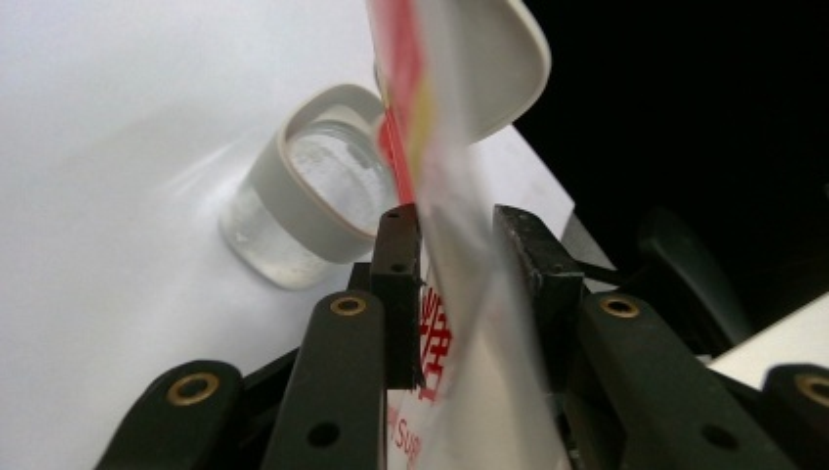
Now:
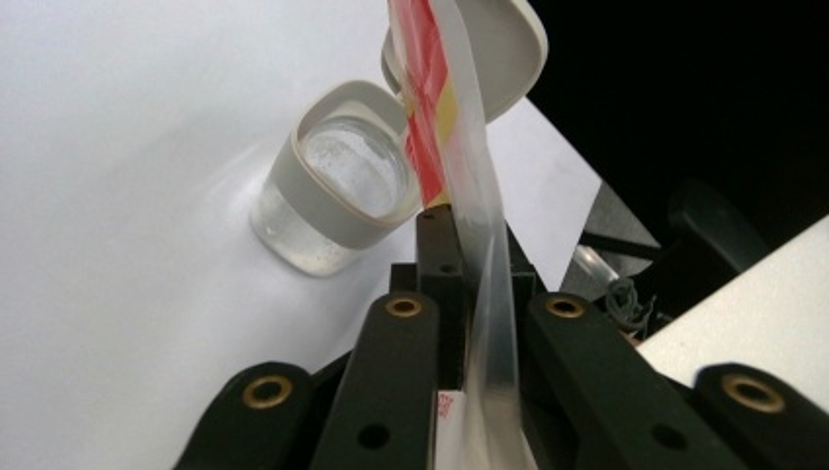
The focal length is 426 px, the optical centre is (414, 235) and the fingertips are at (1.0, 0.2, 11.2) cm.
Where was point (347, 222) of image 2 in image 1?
[327, 231]
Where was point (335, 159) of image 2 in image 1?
[315, 166]
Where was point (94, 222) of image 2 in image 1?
[38, 218]
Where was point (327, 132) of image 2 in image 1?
[311, 136]
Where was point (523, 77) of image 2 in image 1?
[519, 97]
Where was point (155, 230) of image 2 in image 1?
[110, 231]
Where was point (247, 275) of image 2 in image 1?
[212, 286]
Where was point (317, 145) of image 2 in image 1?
[298, 150]
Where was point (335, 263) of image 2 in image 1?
[312, 276]
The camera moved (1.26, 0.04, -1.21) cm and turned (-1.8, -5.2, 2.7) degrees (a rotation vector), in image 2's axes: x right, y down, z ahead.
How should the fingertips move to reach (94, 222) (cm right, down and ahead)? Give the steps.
In image 1: (38, 218)
Lens distortion: small
With the camera's turn undone = (38, 218) rotated by (1.8, 5.2, -2.7) degrees = (101, 222)
Shift in x = 101 - 94 = 7 px, too small to triangulate
Estimated depth: about 23.1 cm
Right of the camera: about -17.6 cm
Down from the camera: about -0.7 cm
From the fingertips = (right, down, depth) - fingertips = (-17.6, -0.7, 23.1) - (1.0, 0.2, 11.2) = (-18.6, -0.9, 11.9) cm
Between the fingers? no
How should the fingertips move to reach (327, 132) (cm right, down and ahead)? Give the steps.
In image 1: (311, 136)
Lens distortion: small
With the camera's turn undone = (311, 136) rotated by (1.8, 5.2, -2.7) degrees = (346, 128)
Shift in x = 346 - 327 = 19 px
Pixels from centre = 346 - 414 = -68 px
Depth = (focal length * move right - pixels from centre * move ahead) / shift = (426 * 1.26 - (-68) * (-1.21)) / 19 = (536.76 - 82.28) / 19 = 454.48 / 19 = 23.9 cm
Right of the camera = (x - centre x) * depth / focal length = (327 - 414) * 23.9 / 426 = -4.9 cm
Down from the camera = (y - centre y) * depth / focal length = (132 - 235) * 23.9 / 426 = -5.8 cm
From the fingertips = (right, down, depth) - fingertips = (-4.9, -5.8, 23.9) - (1.0, 0.2, 11.2) = (-5.9, -6.0, 12.7) cm
Between the fingers? no
